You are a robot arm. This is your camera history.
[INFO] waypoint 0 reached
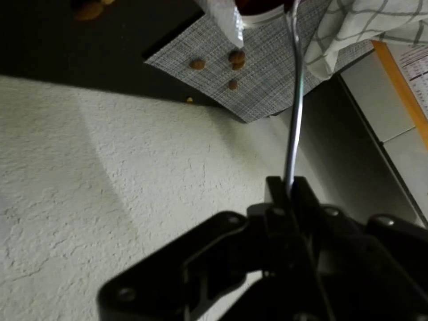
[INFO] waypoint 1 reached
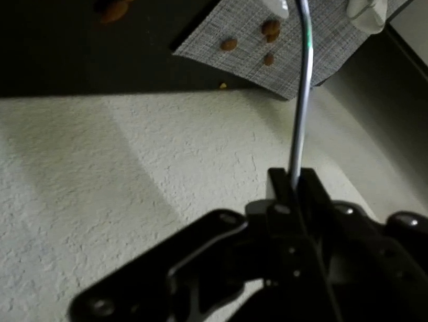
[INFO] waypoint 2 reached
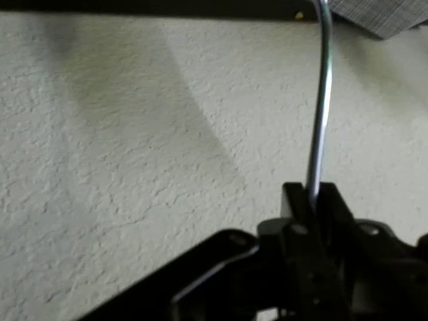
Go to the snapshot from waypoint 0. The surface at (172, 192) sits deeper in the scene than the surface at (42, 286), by 12.8 centimetres.
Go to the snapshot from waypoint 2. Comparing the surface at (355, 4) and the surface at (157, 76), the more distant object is the surface at (355, 4).
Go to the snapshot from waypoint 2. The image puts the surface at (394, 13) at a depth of 47.9 centimetres.
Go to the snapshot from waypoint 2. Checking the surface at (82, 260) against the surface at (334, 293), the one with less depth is the surface at (334, 293).
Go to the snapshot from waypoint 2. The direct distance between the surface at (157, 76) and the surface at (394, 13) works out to 30.7 centimetres.
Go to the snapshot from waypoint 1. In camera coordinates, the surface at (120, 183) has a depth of 28.9 centimetres.
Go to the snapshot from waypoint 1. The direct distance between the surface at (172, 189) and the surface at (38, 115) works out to 11.5 centimetres.
